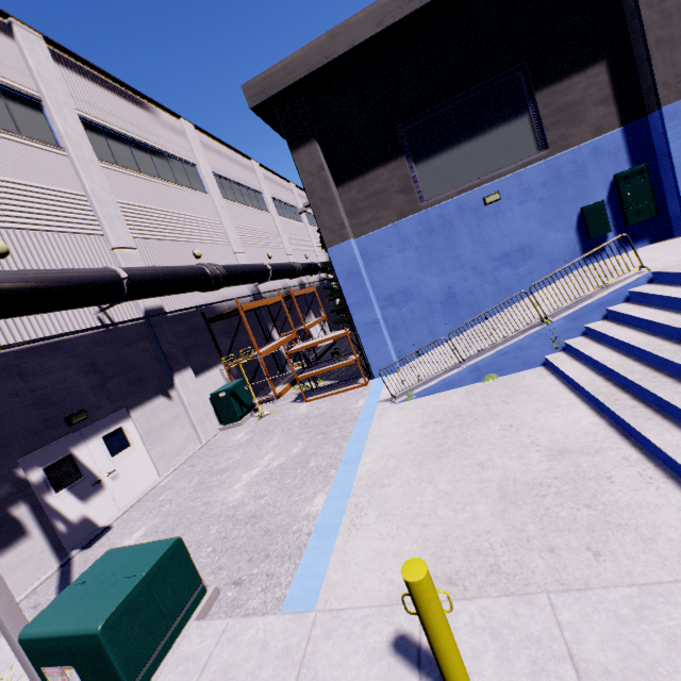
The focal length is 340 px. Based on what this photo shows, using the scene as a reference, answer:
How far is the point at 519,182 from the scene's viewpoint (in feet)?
35.1

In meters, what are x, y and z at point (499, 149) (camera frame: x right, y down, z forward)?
(5.01, -6.02, 10.73)

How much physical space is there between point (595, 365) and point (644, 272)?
2756 millimetres

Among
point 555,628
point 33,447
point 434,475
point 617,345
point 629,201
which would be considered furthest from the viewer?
point 629,201

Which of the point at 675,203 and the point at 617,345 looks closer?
the point at 617,345

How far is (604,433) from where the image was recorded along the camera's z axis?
5305 millimetres

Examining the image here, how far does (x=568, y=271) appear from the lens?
1095 centimetres

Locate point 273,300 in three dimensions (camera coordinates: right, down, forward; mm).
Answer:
(-3470, -2082, 17766)

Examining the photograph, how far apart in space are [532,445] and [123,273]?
433 inches

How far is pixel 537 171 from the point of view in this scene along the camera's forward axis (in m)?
10.5

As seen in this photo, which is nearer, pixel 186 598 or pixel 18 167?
pixel 186 598

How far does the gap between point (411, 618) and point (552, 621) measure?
1315mm

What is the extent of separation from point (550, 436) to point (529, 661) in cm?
363

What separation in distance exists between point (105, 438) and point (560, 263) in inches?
581

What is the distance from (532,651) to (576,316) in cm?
726

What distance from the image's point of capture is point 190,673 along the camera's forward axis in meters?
3.85

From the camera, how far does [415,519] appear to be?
5004 millimetres

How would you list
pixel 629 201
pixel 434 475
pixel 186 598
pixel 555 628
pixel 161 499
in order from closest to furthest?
pixel 555 628 → pixel 186 598 → pixel 434 475 → pixel 161 499 → pixel 629 201

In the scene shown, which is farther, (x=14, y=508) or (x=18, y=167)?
(x=18, y=167)

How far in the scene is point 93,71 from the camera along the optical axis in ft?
44.2

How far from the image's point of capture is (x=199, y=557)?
6129 millimetres

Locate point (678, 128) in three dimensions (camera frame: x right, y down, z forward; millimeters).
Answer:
(9100, -5718, 9172)

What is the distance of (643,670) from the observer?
2.53 m
